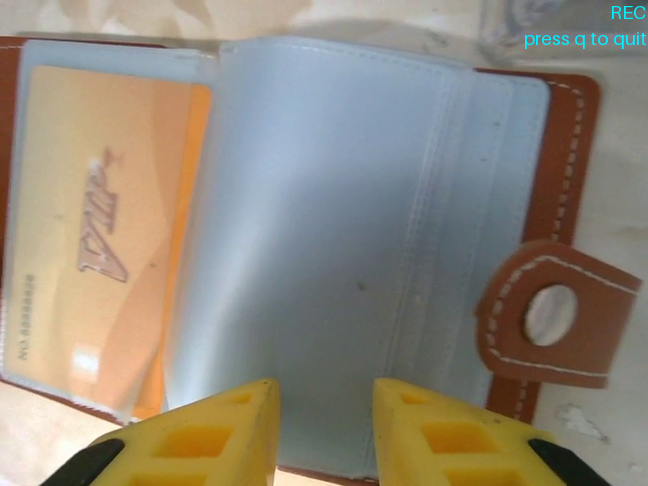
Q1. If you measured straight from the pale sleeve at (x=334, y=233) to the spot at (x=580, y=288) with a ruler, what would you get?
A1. 2 inches

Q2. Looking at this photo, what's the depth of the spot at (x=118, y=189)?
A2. 4 inches

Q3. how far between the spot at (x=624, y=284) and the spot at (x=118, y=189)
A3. 5 inches

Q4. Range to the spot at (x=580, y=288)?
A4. 3 inches

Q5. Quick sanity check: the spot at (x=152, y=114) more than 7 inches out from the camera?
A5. no

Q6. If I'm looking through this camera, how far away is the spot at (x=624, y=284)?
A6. 3 inches

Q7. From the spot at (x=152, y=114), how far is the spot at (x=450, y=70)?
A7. 3 inches

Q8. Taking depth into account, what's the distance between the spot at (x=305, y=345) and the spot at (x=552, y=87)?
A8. 3 inches

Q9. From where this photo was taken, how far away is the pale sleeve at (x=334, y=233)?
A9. 3 inches

